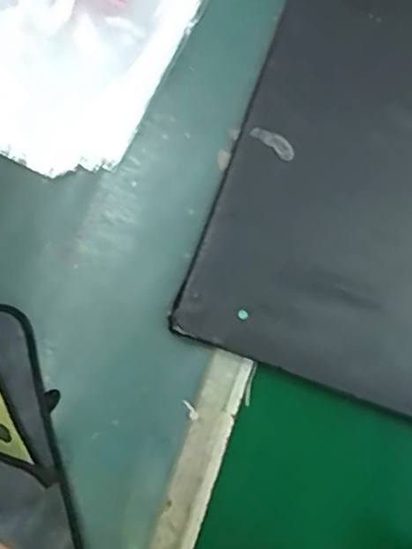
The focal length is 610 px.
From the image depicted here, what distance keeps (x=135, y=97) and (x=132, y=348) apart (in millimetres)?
262

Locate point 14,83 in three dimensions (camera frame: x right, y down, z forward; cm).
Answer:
(-20.3, -20.3, 63.0)

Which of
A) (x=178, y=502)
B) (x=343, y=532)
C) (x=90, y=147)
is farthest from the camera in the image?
(x=343, y=532)

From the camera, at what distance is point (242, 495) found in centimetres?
84.3

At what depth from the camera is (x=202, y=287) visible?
59.3 cm

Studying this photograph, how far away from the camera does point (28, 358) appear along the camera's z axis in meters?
0.582

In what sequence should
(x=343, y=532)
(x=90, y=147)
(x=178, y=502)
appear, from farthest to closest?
(x=343, y=532)
(x=90, y=147)
(x=178, y=502)

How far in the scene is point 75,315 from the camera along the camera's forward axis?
23.58 inches

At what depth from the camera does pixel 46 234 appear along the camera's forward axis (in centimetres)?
61.2

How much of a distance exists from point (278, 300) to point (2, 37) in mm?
405

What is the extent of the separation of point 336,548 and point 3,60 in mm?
703

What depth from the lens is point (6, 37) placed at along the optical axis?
25.14 inches

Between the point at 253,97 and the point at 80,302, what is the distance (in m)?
0.284

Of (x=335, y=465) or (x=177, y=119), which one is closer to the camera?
(x=177, y=119)

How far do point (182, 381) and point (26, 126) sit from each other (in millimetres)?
307

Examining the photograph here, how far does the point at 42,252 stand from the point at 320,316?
0.281 meters

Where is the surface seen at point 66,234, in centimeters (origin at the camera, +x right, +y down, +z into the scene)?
(-14.3, -4.1, 61.5)

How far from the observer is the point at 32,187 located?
623 mm

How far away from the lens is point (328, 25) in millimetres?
672

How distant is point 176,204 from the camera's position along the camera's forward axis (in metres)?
0.630

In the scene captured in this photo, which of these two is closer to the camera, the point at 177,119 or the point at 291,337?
the point at 291,337

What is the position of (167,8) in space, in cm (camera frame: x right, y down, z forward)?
(-4.3, -29.2, 65.7)

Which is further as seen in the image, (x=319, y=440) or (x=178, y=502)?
(x=319, y=440)
